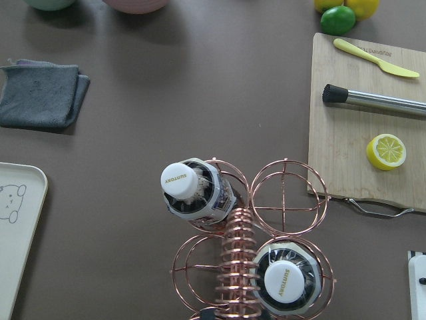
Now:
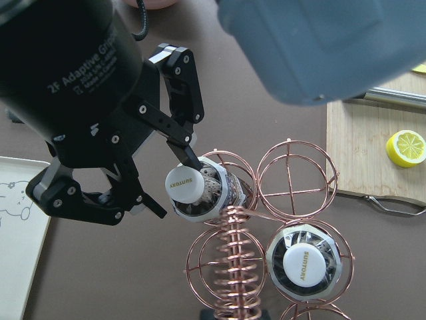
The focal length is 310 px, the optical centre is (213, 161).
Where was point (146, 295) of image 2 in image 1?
[131, 296]
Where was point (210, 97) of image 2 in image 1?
[195, 101]
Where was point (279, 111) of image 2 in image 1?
[263, 114]
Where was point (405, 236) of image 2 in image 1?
[383, 237]
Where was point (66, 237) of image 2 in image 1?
[54, 239]
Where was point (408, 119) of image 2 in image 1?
[389, 123]
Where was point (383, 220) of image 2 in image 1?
[362, 221]
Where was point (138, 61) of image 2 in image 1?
moved
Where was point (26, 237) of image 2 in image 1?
[15, 239]
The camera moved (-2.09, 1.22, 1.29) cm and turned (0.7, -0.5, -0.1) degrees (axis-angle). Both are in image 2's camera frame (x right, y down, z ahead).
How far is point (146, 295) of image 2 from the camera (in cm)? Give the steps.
Match in image 1: (131, 296)
Lens distortion: small
With the camera's turn undone = (131, 296) rotated by (-0.7, 0.5, 0.1) degrees = (133, 300)
Parallax in x = 133 − 146 = -13 px
Pixels from centre = 133 − 213 = -80 px
Depth = (focal length × move right − pixels from centre × move ahead) ÷ parallax = (310 × (-2.09) − (-80) × 1.29) ÷ (-13) = (-647.9 − (-103.2)) ÷ (-13) = -544.7 ÷ (-13) = 41.9 cm
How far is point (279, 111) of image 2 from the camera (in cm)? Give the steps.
Match in image 1: (263, 114)
Lens distortion: small
With the camera's turn undone = (263, 114) rotated by (-0.7, 0.5, 0.1) degrees = (266, 118)
Parallax in x = 266 − 279 = -13 px
Pixels from centre = 266 − 213 = 53 px
Depth = (focal length × move right − pixels from centre × move ahead) ÷ parallax = (310 × (-2.09) − 53 × 1.29) ÷ (-13) = (-647.9 − 68.37) ÷ (-13) = -716.27 ÷ (-13) = 55.1 cm
